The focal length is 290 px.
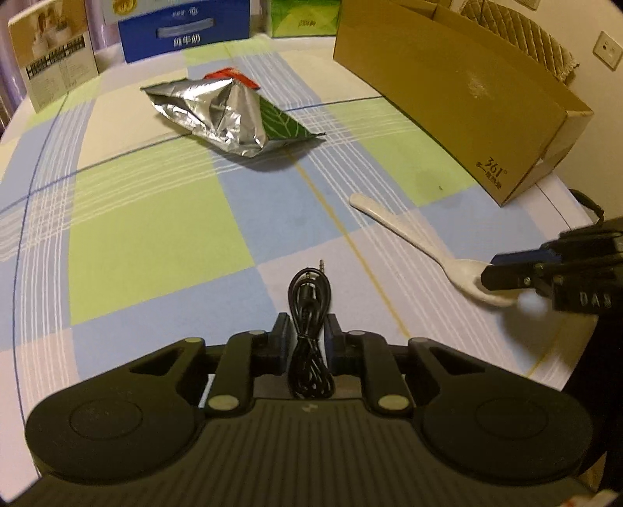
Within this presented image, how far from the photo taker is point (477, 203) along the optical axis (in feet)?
0.84

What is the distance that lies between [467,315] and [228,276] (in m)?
0.18

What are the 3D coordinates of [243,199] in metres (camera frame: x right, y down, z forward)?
(-0.053, -0.040, 0.227)

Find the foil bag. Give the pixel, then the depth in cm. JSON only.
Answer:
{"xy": [230, 113], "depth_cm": 23.8}

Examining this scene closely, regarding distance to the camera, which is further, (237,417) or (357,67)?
(357,67)

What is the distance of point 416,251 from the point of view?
21.8 cm

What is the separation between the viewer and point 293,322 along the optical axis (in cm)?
16.6

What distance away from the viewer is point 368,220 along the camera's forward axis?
0.23m

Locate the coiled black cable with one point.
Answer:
[309,332]

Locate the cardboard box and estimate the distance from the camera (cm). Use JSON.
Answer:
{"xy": [460, 90], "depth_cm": 23.7}

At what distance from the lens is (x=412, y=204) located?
0.24m

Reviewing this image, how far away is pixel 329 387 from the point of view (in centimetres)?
14.5

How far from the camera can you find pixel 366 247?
214 mm

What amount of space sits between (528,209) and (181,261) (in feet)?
1.18

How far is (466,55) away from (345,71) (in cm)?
20.8

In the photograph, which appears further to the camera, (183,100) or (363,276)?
(183,100)

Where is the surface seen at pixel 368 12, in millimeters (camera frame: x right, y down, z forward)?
(77, -307, 278)

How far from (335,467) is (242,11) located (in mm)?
565

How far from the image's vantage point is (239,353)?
87 millimetres

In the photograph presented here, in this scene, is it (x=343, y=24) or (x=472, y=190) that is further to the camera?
(x=343, y=24)
